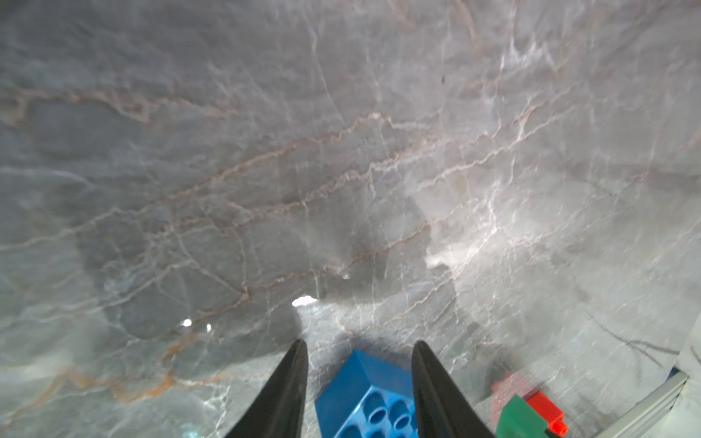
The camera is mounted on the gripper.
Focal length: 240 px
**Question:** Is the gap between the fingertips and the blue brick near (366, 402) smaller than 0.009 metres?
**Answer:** no

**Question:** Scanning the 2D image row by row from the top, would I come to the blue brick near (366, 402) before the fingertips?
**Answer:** no

